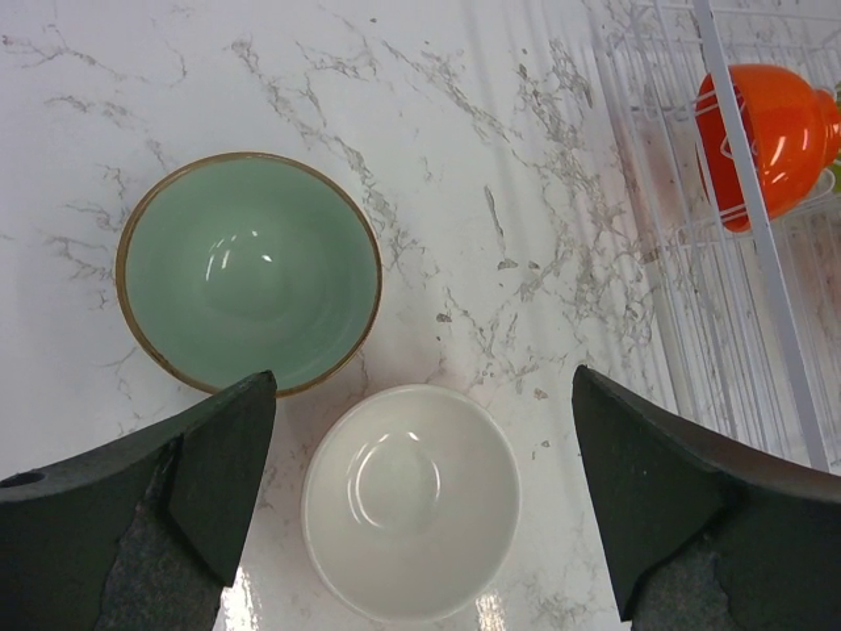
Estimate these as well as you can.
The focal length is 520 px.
As the frame is displayed, does the pale mint bowl near (247, 268) sit down or up from the white bowl near (410, 498)? Answer: up
Looking at this photo, which direction (right or left) should the gripper shift to line up with the pale mint bowl near (247, 268)? Answer: left
Using the white bowl near (410, 498) as the anchor, say whether the pale mint bowl near (247, 268) is right or left of it in the image. Answer: left
